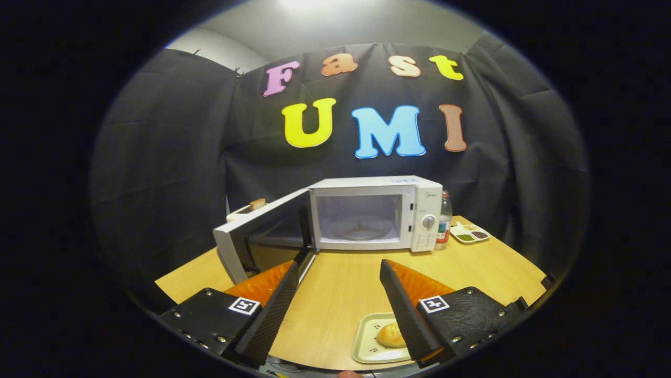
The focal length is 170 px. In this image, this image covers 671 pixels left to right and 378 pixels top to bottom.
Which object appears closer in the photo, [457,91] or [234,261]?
[234,261]

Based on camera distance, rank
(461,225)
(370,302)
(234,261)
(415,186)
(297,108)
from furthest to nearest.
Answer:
(297,108)
(461,225)
(415,186)
(370,302)
(234,261)

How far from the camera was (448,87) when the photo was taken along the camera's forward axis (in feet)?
2.041

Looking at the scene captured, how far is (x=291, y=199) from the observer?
354 mm

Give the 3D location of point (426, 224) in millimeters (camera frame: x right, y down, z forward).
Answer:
(238, 91, 429)

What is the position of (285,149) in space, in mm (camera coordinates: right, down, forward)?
(-299, -289, 881)

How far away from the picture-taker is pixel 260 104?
872mm

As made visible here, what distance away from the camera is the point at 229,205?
3.252 feet

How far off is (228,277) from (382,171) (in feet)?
2.627

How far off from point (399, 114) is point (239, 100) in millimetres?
1045

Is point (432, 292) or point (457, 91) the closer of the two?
point (432, 292)

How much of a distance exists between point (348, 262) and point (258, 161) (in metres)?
0.817

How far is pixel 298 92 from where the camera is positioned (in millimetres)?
828

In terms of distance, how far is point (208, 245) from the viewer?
772mm

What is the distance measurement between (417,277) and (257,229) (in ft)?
0.710

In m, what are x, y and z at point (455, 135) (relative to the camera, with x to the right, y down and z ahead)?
(0.582, -0.352, 0.678)

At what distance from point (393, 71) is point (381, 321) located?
1.180m

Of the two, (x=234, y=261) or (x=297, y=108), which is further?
(x=297, y=108)

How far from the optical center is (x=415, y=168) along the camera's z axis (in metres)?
0.767

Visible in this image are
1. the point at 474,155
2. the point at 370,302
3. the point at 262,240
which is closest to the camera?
the point at 262,240

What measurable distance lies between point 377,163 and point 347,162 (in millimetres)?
151

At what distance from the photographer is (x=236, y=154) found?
3.022 feet

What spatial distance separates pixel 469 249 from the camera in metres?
0.422
